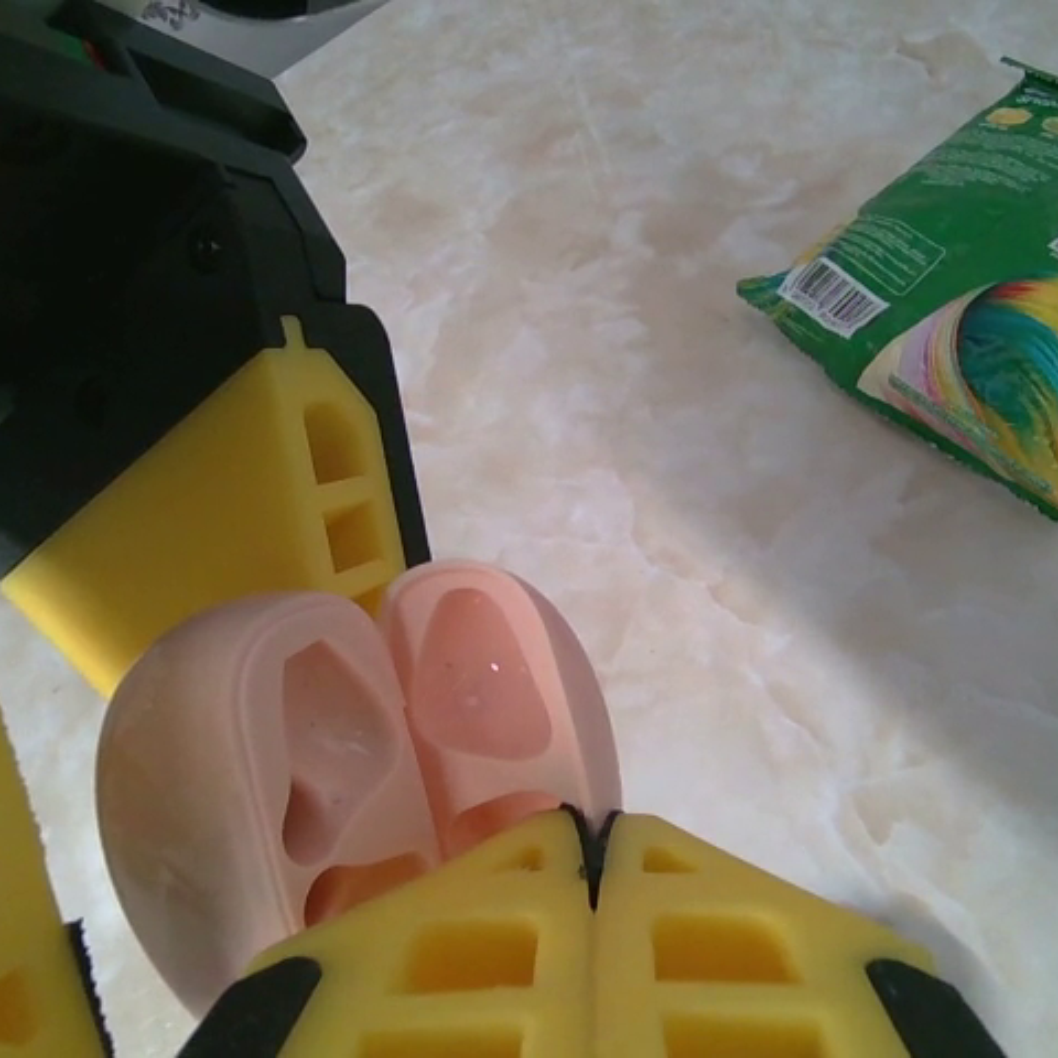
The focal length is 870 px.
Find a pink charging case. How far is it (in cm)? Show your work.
Position in the image: (300, 754)
Edge pixels: (106, 859), (571, 635)
Apparent span = sqrt((571 - 106)^2 + (859 - 635)^2) = 516 px
Physical span: about 5.0 cm
Distance = focal length * physical span / apparent span = 870 * 5.0 / 516 = 8.4 cm
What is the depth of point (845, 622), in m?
0.248
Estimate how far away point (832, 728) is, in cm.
23.2
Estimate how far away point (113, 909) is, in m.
0.261
